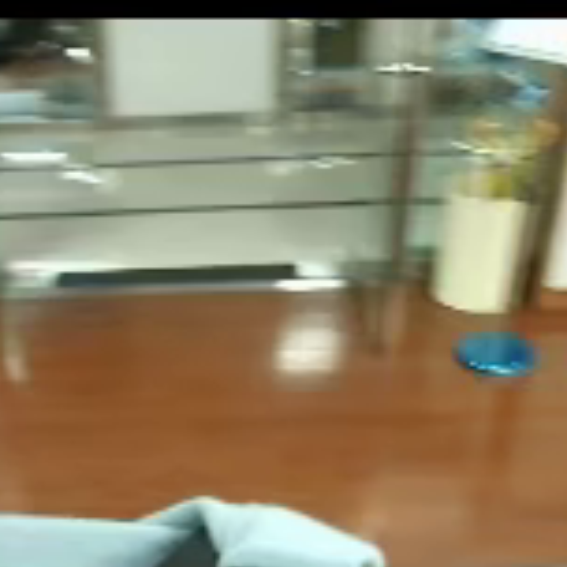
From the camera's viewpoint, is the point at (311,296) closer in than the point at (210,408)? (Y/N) N
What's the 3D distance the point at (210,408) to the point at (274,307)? That's roughly 0.31 m.
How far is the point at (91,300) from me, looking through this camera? It's 1.45 m away.
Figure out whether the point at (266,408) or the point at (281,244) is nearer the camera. Should be the point at (266,408).
